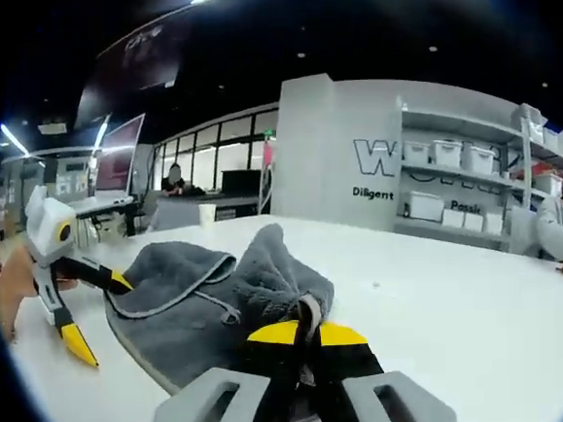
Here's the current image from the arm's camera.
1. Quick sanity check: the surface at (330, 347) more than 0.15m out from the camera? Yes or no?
No.
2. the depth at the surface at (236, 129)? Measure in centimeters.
Maybe 419.5cm.
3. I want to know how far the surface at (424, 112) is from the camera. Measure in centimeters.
152.0cm from the camera.
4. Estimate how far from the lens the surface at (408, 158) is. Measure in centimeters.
177.2cm from the camera.
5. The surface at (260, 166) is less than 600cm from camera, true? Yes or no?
Yes.
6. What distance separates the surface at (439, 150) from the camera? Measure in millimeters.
Maybe 1456mm.
